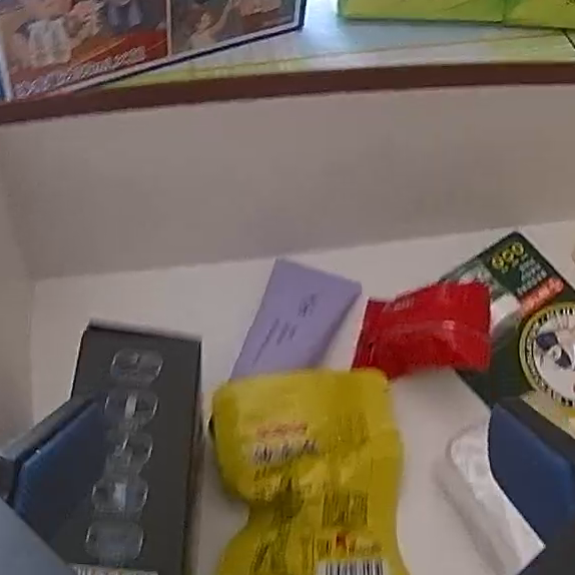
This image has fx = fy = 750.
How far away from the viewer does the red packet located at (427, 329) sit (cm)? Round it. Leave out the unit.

32

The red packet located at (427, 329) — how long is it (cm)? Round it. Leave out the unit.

6

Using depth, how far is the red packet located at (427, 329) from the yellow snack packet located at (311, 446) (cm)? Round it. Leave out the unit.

7

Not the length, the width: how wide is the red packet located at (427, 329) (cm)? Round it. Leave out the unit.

4

